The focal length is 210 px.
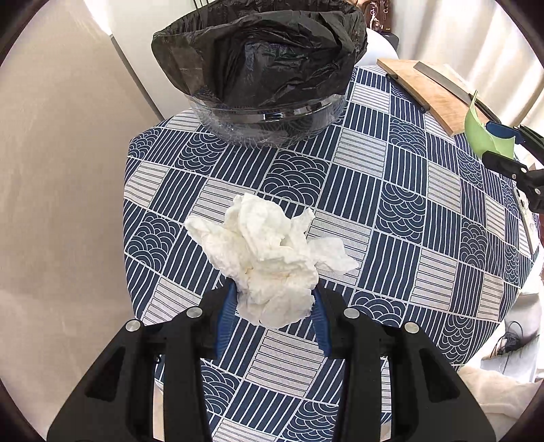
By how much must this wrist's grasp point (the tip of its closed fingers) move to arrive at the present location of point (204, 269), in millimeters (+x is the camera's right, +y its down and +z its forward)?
(-79, 23, 106)

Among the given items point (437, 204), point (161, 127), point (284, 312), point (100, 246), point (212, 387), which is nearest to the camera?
point (284, 312)

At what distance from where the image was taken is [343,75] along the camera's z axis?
0.14m

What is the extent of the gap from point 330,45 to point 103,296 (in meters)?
0.58

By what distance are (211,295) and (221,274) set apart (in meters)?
0.15

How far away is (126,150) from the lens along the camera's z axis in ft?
2.17

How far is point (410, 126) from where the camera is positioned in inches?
10.97

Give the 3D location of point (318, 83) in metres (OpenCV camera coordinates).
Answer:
(0.039, -0.114, 0.143)

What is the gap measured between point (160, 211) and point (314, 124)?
0.24 metres

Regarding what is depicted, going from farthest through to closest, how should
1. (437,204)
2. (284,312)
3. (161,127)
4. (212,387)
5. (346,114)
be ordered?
(161,127), (346,114), (437,204), (212,387), (284,312)

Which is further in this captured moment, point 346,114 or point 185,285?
point 346,114

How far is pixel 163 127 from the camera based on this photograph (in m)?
0.33

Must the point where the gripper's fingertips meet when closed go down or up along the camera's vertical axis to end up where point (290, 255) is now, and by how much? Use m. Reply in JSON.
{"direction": "up", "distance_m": 0.018}

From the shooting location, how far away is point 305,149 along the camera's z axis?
27.8 centimetres

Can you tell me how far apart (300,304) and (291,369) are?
0.15 m

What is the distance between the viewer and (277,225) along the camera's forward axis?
0.11m

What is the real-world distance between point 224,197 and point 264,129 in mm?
99

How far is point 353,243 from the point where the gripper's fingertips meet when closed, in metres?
0.14

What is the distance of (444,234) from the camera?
217 millimetres

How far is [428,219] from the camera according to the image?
0.23 meters

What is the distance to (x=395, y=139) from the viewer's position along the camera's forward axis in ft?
0.89

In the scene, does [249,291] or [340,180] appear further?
[340,180]

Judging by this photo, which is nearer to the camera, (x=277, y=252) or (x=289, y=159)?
(x=277, y=252)

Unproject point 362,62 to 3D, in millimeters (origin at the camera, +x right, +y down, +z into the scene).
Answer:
(224, -387, 365)

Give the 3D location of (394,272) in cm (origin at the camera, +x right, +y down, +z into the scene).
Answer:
(14.5, 6.0, 21.2)

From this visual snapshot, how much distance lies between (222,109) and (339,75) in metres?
0.12

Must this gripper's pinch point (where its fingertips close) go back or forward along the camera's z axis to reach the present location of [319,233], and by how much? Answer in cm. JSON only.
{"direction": "forward", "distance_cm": 10.7}
